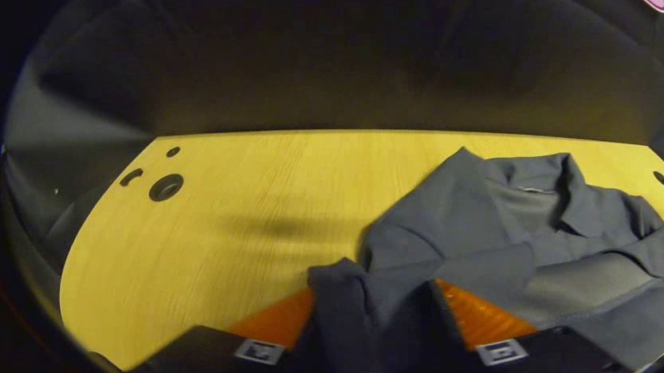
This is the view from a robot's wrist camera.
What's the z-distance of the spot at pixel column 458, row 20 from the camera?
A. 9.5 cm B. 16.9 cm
B. 16.9 cm
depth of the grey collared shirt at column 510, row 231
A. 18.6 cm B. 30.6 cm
A. 18.6 cm
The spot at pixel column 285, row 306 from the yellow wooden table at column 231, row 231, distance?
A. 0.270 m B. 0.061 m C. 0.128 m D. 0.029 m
C. 0.128 m
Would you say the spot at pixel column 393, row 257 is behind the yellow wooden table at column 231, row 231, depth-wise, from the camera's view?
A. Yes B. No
B. No
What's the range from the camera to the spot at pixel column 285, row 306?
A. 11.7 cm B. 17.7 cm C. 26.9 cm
A. 11.7 cm
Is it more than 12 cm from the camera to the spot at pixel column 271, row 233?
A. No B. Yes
B. Yes
